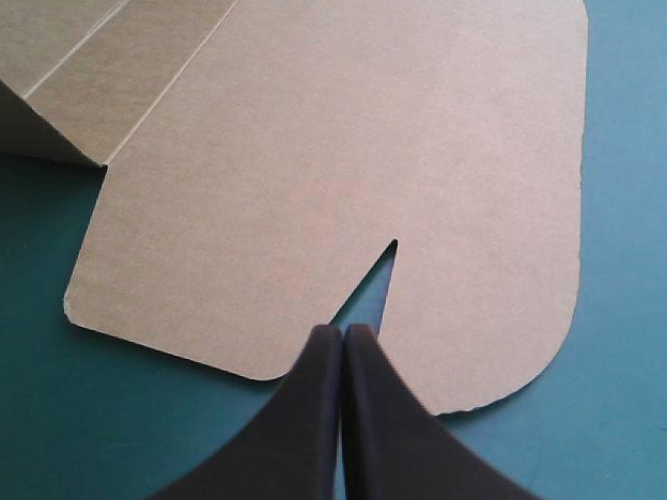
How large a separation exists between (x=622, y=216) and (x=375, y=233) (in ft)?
0.489

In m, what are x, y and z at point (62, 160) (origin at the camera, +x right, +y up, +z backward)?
(-0.166, 0.055, -0.325)

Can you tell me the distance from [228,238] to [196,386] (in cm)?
8.4

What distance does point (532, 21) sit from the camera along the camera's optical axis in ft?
1.419

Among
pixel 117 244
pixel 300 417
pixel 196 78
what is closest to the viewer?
pixel 300 417

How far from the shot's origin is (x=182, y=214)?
30.8 centimetres

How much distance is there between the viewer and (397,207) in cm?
31.5

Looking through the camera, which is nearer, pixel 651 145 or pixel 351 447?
pixel 351 447

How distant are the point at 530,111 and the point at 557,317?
0.163m

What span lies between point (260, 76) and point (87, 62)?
0.127m

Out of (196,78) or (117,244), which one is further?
(196,78)

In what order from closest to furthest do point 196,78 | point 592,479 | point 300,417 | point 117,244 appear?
point 300,417
point 592,479
point 117,244
point 196,78

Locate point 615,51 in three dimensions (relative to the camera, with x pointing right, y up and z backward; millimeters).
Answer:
(221, 156, -411)

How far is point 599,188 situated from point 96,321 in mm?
299

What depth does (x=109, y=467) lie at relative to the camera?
23.3 cm

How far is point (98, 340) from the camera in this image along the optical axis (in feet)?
0.869

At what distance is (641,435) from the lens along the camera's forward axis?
9.64 inches

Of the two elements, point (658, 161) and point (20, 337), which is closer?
point (20, 337)

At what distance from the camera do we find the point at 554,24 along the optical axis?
43.2cm

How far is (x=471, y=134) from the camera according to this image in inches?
13.99

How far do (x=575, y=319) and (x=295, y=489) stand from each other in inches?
9.87

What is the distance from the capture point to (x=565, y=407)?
0.251 meters

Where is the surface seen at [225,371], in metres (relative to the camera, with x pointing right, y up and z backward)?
(-0.052, -0.058, -0.257)
